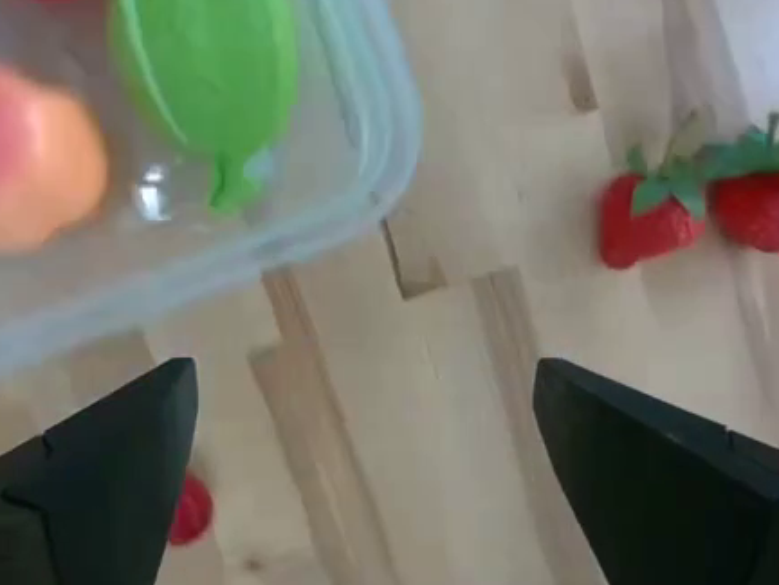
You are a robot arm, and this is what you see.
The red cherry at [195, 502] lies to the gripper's left.
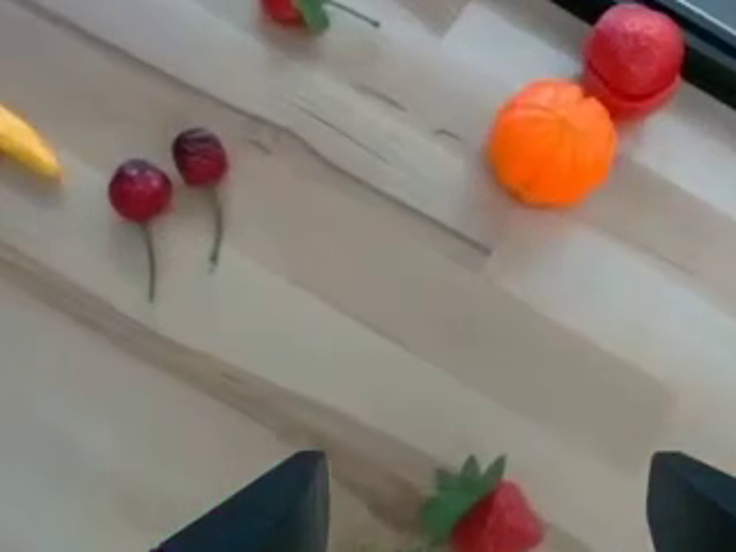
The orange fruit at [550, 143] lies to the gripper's right.
